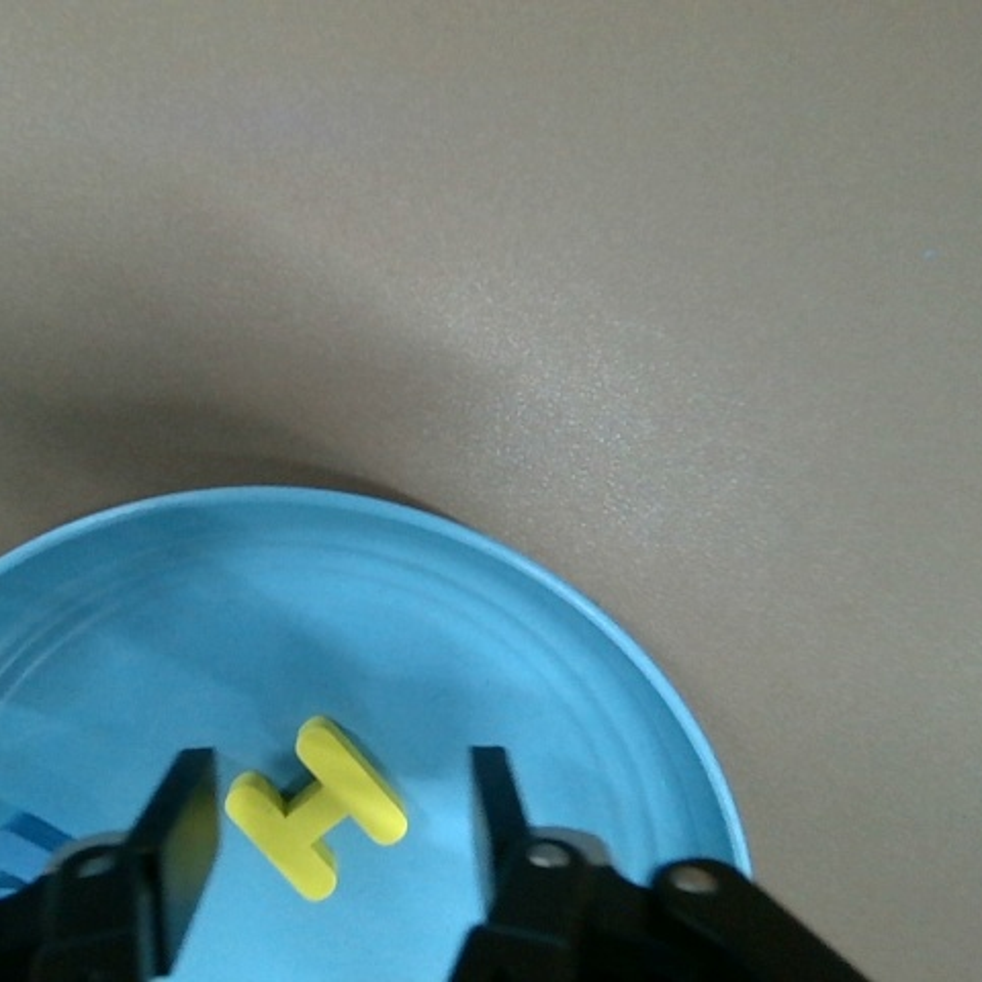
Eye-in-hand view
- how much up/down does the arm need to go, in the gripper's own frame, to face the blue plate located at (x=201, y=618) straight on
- 1.3 in up
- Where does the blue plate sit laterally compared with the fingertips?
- 1.2 in to the left
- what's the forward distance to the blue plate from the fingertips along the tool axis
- 0.4 in
